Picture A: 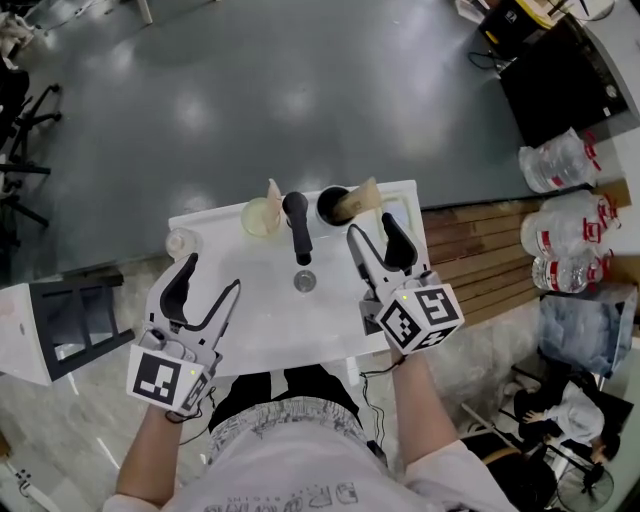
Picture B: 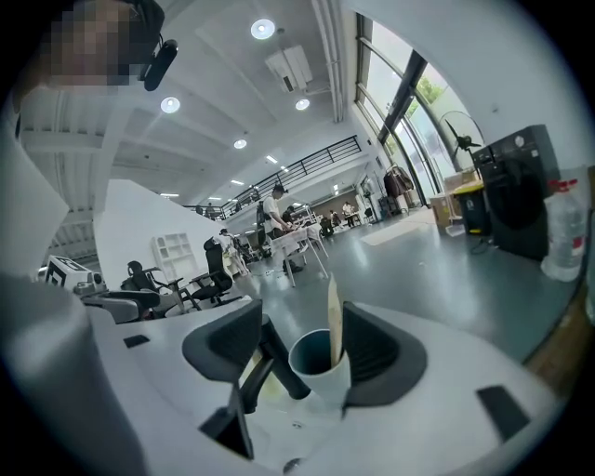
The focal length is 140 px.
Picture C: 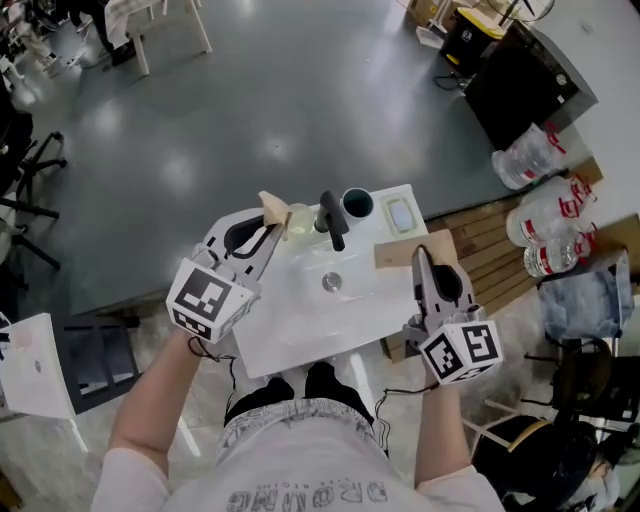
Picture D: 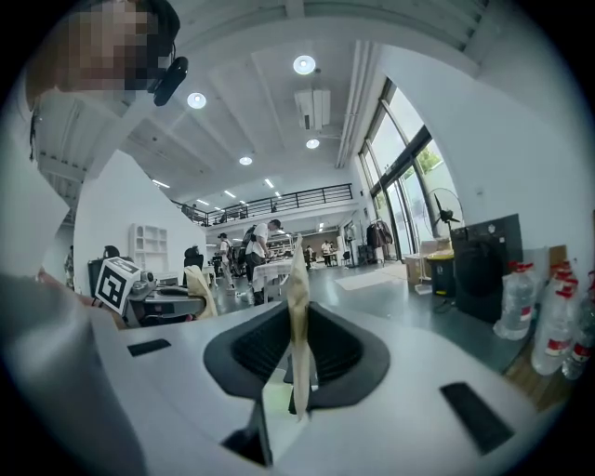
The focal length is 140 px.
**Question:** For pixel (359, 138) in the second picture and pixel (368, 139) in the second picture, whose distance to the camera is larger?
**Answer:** pixel (359, 138) in the second picture

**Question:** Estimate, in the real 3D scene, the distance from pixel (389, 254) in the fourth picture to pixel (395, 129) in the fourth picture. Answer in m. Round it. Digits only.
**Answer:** 3.6

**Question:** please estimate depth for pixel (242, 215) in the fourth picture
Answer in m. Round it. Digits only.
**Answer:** 6.5

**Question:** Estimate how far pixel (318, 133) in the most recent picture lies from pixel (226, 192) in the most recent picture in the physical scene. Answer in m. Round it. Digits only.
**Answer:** 5.7

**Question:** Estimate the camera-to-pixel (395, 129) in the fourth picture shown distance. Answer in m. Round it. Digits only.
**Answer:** 2.5

